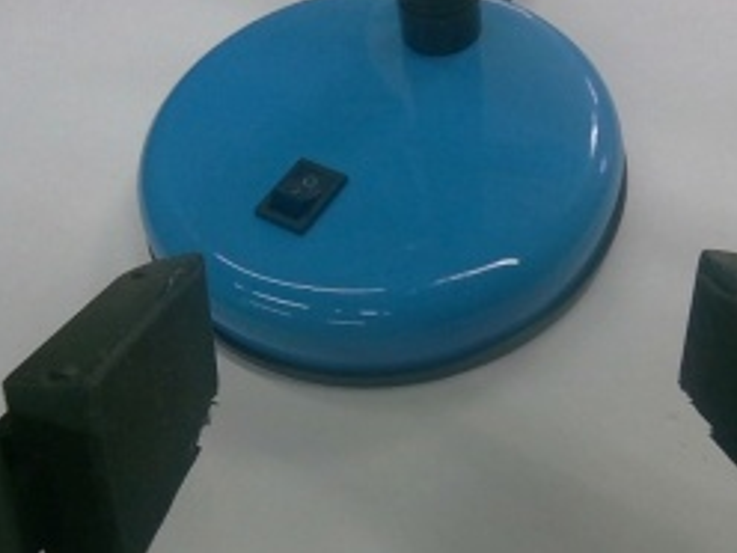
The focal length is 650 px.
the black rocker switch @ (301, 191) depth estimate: 169 mm
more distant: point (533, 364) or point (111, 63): Point (111, 63)
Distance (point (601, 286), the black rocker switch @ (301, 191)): 84 mm
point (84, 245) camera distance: 201 mm
